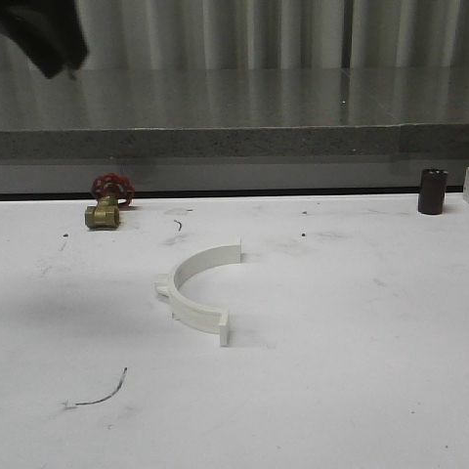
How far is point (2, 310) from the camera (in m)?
0.418
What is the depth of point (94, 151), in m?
0.627
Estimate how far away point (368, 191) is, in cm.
66.3
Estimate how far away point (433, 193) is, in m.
0.577
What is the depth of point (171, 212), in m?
0.616
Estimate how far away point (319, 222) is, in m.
0.581
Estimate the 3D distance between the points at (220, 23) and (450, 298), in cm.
99.6
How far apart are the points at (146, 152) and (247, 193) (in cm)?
14.6
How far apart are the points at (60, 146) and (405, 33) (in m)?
0.899
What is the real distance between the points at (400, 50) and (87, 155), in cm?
87.2
